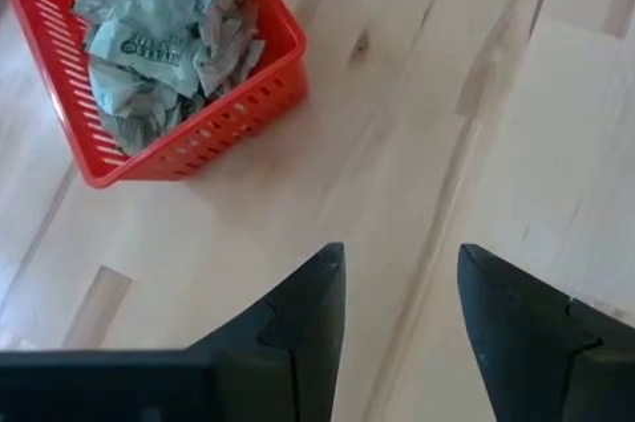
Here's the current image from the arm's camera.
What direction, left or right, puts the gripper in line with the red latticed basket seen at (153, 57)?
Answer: From what I can see, left.
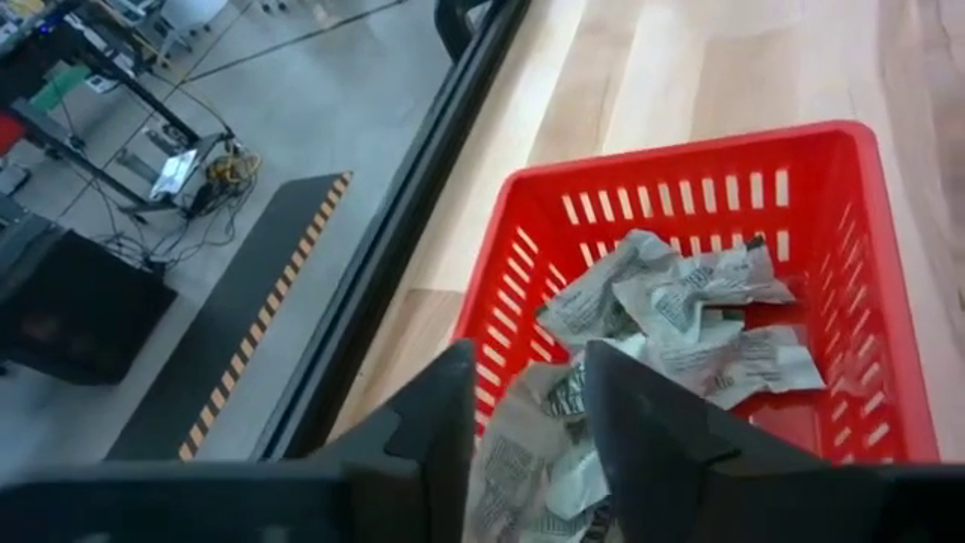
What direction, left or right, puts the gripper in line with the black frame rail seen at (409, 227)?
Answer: From what I can see, left.
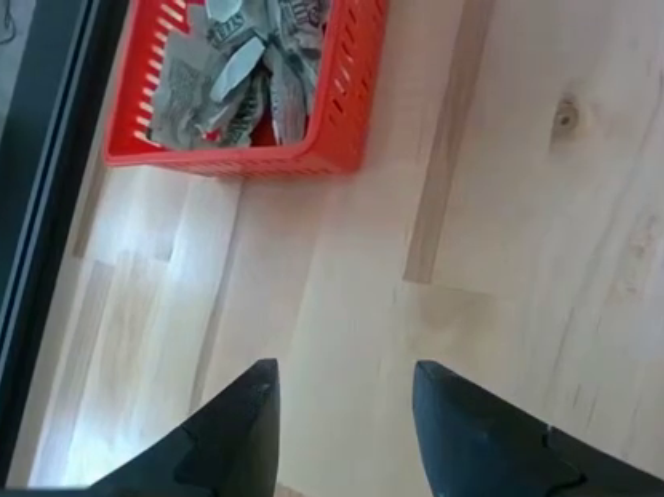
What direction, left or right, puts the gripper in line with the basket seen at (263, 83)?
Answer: From what I can see, left.
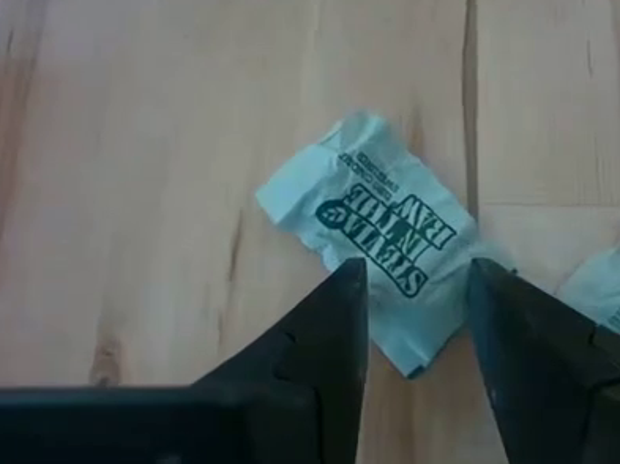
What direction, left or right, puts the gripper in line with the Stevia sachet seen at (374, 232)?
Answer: From what I can see, left.
